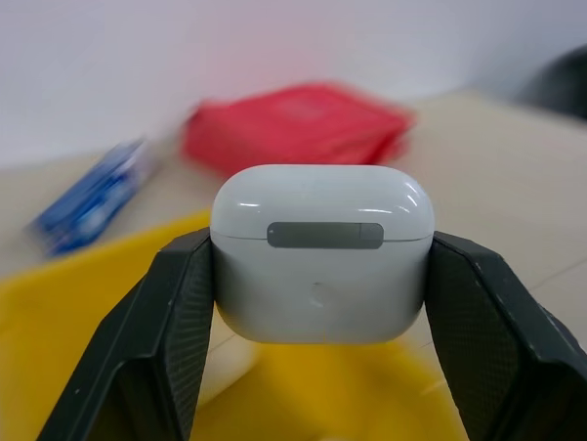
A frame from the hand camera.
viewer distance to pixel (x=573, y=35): 79.5 centimetres
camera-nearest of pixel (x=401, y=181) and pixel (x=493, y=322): Pixel (x=493, y=322)
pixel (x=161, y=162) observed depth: 45.9 centimetres
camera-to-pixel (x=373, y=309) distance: 8.8 centimetres
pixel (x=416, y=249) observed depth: 8.5 centimetres
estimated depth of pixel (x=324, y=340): 8.9 centimetres
